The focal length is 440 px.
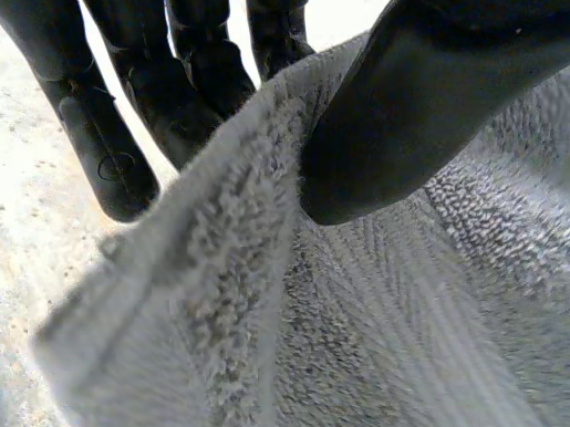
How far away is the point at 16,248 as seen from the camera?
54.4 cm

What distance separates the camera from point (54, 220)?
562mm

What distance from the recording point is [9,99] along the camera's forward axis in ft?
1.990

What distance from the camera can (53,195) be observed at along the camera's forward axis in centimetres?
57.2

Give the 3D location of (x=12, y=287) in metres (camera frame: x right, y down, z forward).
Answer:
(-0.347, 0.094, 0.529)

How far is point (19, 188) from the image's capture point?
57.1cm

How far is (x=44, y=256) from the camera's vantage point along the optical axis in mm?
546

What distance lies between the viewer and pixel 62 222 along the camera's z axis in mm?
563

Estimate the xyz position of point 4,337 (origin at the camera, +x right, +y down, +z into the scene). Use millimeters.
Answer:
(-345, 154, 511)

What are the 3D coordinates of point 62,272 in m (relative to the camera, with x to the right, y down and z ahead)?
(-0.288, 0.077, 0.544)

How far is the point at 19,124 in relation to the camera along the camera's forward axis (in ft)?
1.962

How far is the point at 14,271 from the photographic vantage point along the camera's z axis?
0.535 meters
